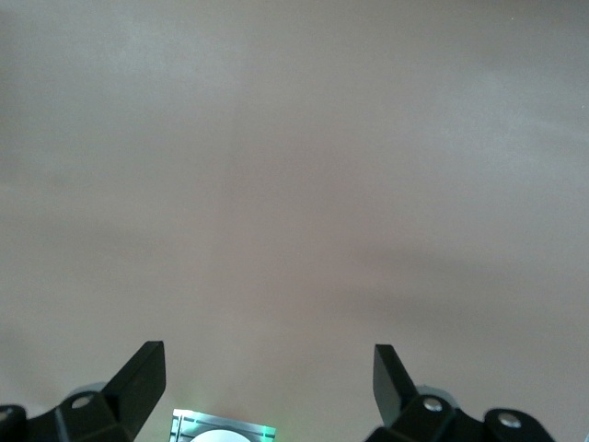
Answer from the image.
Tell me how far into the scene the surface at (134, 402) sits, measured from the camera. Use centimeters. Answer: Roughly 12.2 centimeters.
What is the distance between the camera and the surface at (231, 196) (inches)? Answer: Roughly 22.3 inches.
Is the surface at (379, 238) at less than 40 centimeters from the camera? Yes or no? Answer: No.
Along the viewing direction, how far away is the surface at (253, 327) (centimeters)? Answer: Roughly 61.9 centimeters.
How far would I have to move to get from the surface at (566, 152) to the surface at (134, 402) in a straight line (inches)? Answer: Roughly 25.8 inches.
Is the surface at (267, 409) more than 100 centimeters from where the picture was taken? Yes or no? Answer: No.
